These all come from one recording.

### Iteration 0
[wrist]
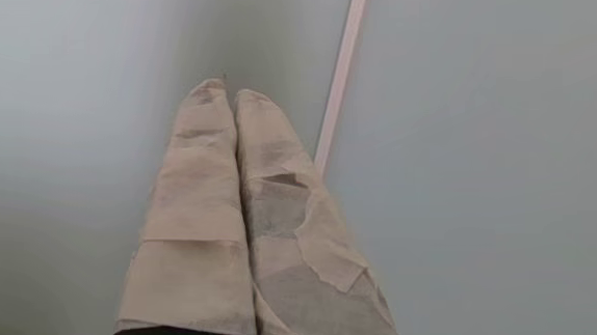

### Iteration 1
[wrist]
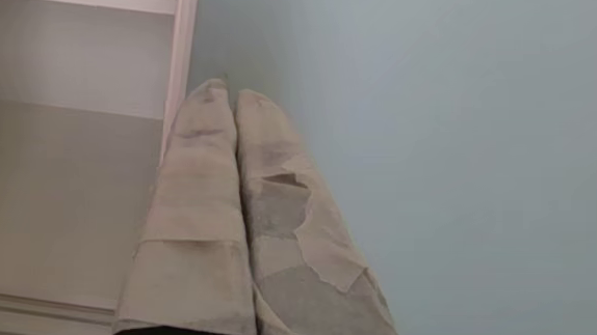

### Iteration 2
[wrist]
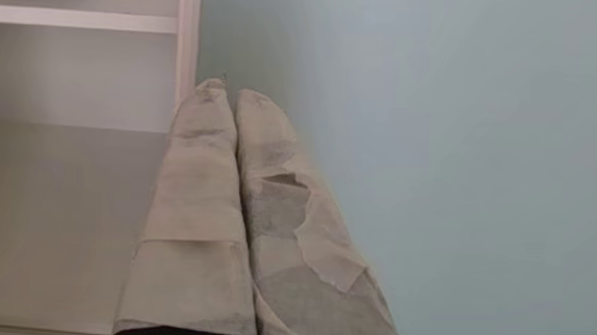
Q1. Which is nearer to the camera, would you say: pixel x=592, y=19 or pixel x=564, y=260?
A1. pixel x=592, y=19

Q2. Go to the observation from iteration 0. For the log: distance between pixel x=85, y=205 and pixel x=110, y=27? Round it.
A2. 20 centimeters

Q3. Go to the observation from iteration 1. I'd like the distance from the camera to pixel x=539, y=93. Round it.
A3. 64 centimeters

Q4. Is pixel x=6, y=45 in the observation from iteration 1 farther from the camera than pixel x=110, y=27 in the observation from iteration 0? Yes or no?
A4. yes

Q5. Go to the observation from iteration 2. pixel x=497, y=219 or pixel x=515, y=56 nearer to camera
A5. pixel x=515, y=56

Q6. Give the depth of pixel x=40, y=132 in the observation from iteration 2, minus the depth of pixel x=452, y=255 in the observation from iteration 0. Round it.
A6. 38 centimeters

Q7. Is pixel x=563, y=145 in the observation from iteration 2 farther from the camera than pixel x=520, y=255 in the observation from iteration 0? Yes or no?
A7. no

